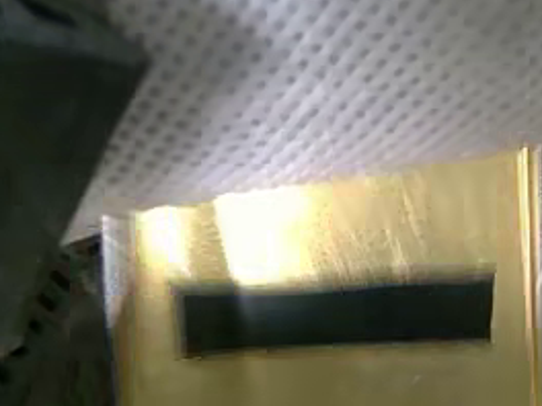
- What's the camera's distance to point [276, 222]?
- Its depth is about 9.6 cm.
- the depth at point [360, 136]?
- 6.3 cm from the camera.
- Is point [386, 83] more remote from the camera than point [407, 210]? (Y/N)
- N
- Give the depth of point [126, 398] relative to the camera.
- Somewhere near 9.9 cm.
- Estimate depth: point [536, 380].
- About 9.3 cm.
